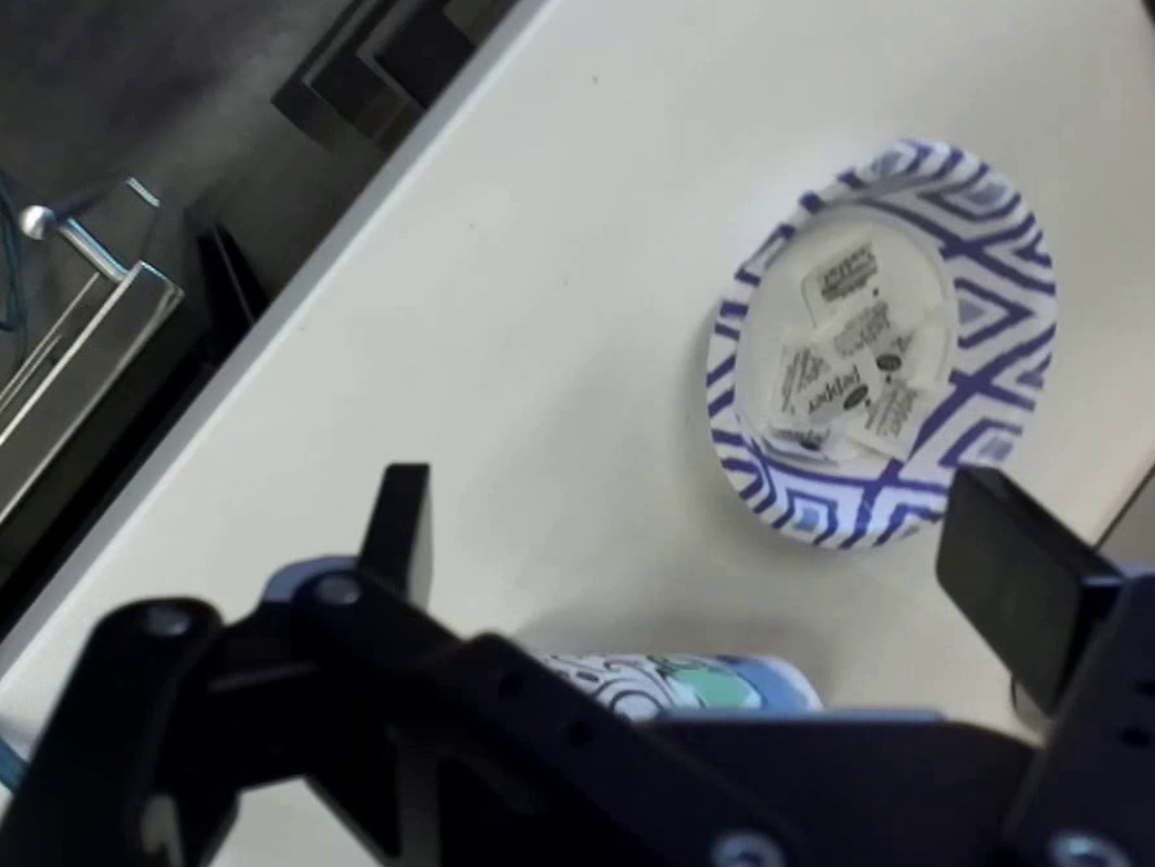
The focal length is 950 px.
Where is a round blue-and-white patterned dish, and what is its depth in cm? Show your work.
Location: (1003, 310)
Endpoints: (746, 506), (1021, 196)
Span in pixels = sqrt((1021 - 746)**2 + (506 - 196)**2) = 414 px
True span ~ 14.8 cm
Depth = focal length * true span / span in pixels = 950 * 14.8 / 414 = 34.0 cm
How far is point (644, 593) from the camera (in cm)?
36.9
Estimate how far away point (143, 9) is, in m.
1.054
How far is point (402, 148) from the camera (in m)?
0.327
